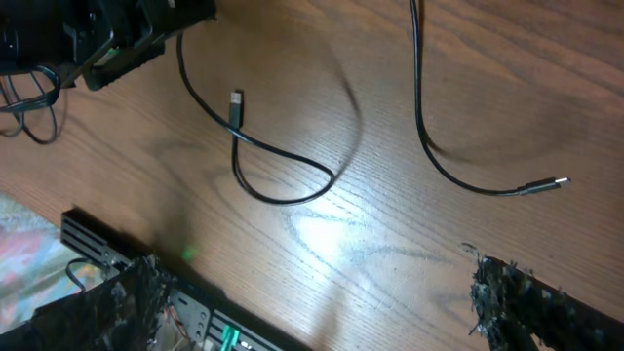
### what depth is the spot at pixel 348,255 at
A) 362 mm B) 114 mm C) 203 mm
A

### What depth would a depth sensor at the camera report for the spot at pixel 285,134?
A) 351 mm B) 85 mm C) 172 mm
A

### Give an estimate of the distance between the spot at pixel 348,255 and the spot at pixel 301,136.
A) 67 mm B) 31 mm C) 146 mm D) 316 mm
C

### What's the distance from my viewpoint to the spot at pixel 301,136?
A) 724 mm B) 345 mm
B

### What is the distance between the spot at pixel 560,275 and the spot at pixel 564,51, measured point to point?
A) 197 mm B) 98 mm
A

### Depth reading at the spot at pixel 361,59?
A) 303 mm B) 1142 mm C) 589 mm D) 2216 mm
A

